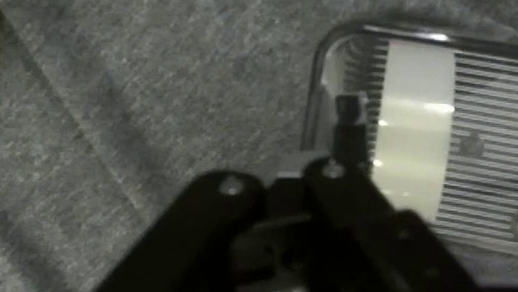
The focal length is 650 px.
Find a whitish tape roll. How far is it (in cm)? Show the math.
Pixel: (417, 104)
Edges: (378, 126), (450, 135)
Apparent span = √((450 − 378)² + (135 − 126)²) = 73 px
Real span ≈ 2.3 cm
Depth = focal length × real span / apparent span = 650 × 2.3 / 73 = 20.5 cm
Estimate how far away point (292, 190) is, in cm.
12.3
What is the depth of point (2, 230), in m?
0.247
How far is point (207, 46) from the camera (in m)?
0.224
